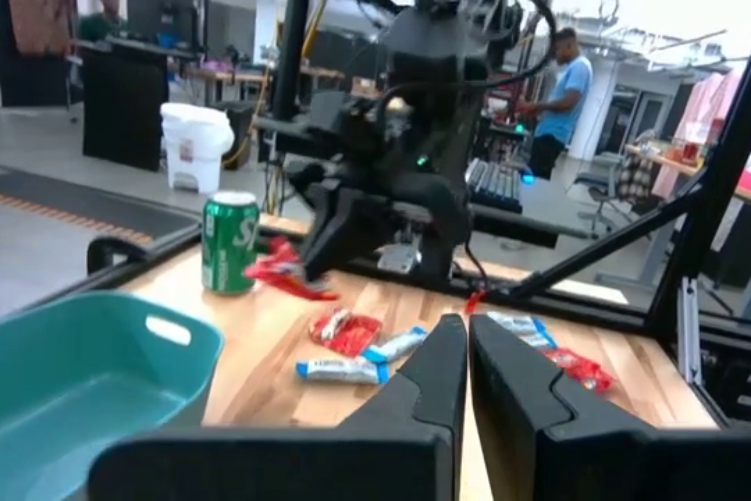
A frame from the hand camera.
(1) How long is a straight line from the fingertips to the red packet at 344,331?
(A) 11.7 cm (B) 23.0 cm (C) 44.9 cm
Solution: (C) 44.9 cm
(2) How far forward, along the gripper's axis, is the teal bin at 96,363 from the tips of the jaws?
(A) 23.2 cm (B) 11.0 cm
Solution: (A) 23.2 cm
(3) Could you tell me how far to the left or right the teal bin is from the fingers?
(A) 29.6 cm to the left (B) 29.6 cm to the right
Solution: (A) 29.6 cm to the left
(4) Tell me the up/down offset of the teal bin relative to the end effector's line of sight in the wrist image.
(A) 16.4 cm down (B) 16.4 cm up
Solution: (A) 16.4 cm down
